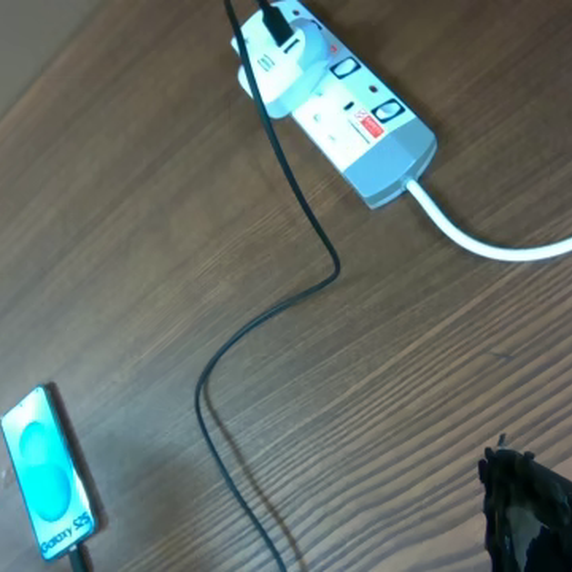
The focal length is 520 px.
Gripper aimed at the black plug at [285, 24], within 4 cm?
no

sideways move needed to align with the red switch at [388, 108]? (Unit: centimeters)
right: 10.6 cm

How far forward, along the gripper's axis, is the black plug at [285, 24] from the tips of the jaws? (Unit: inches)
13.6 in

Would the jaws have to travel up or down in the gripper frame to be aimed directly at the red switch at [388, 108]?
up

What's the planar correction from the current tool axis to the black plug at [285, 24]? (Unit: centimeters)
right: 3.1 cm; up: 8.8 cm

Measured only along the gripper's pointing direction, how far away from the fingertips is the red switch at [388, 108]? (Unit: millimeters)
322 mm

